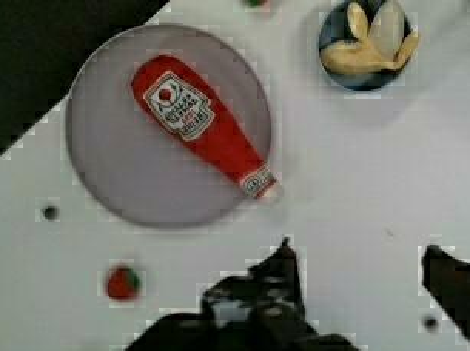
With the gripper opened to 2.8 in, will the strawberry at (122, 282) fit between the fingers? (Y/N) Y
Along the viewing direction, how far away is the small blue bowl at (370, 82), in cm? From the viewpoint of this photo, the small blue bowl at (370, 82) is 58.2 cm away.
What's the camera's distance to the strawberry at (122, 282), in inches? The distance between the lens and the strawberry at (122, 282) is 22.8 in.
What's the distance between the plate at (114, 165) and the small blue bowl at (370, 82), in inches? The Euclidean distance from the plate at (114, 165) to the small blue bowl at (370, 82) measures 12.8 in.
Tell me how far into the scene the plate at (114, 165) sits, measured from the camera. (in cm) Relative to the camera, the plate at (114, 165) sits at a depth of 57.3 cm.
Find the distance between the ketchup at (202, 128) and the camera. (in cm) The ketchup at (202, 128) sits 53.7 cm from the camera.
